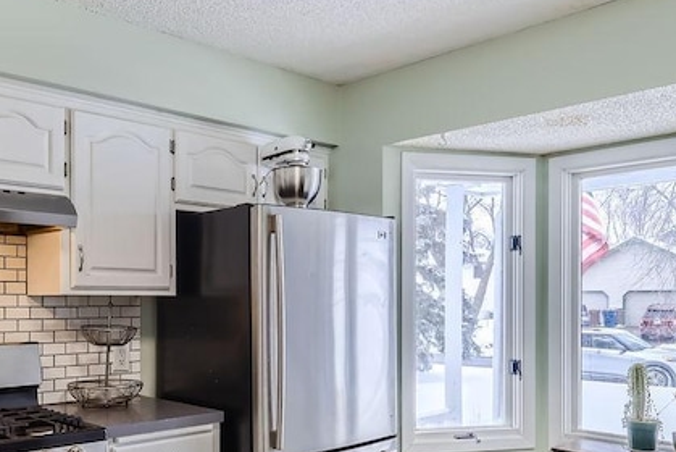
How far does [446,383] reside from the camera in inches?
146

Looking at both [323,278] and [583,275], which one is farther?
[583,275]

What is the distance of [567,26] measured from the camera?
3.14 m

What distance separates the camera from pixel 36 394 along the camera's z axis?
9.36 ft

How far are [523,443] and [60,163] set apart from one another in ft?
8.79

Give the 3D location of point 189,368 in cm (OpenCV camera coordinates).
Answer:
(-69, 67, 316)

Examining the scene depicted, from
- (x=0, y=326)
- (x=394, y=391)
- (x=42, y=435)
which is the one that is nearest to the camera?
(x=42, y=435)

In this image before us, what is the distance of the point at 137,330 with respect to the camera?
10.7 feet

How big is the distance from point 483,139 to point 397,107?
466 millimetres

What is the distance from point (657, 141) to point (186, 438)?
260cm

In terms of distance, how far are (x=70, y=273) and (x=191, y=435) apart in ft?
2.69

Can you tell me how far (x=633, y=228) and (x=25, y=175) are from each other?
284cm

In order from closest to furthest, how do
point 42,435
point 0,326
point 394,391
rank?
point 42,435
point 0,326
point 394,391

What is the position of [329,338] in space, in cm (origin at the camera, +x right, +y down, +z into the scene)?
(-4, 51, 307)

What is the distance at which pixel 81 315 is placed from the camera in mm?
3136

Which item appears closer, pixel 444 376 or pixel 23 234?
pixel 23 234

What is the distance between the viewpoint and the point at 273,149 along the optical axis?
3.63 m

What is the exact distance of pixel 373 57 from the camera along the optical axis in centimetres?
364

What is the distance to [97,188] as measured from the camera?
2971mm

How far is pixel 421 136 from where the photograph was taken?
11.9 feet

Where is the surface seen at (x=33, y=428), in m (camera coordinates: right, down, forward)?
(-1.07, 0.71, 2.36)

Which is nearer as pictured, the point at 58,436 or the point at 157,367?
the point at 58,436

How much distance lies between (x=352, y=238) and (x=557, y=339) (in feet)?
4.38
